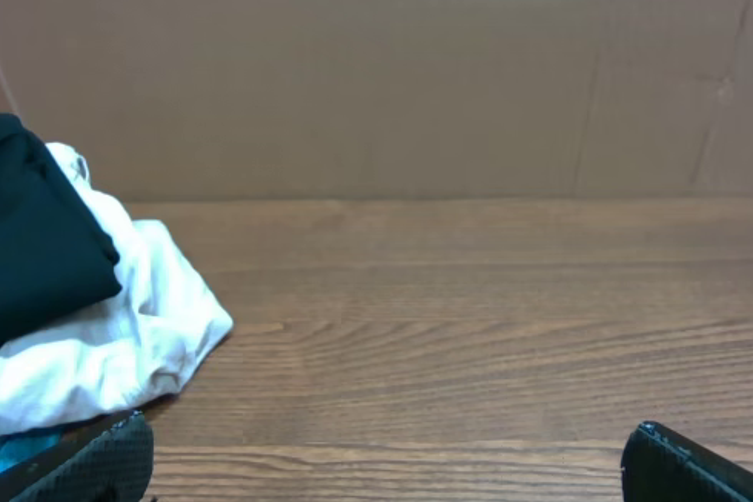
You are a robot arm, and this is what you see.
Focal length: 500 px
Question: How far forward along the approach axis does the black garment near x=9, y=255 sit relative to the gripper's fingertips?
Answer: 17.9 centimeters

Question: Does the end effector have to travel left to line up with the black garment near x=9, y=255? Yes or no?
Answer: yes

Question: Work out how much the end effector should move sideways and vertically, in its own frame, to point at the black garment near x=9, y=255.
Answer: left by 21.4 centimeters; down by 4.6 centimeters

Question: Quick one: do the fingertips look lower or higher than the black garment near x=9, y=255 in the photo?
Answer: lower

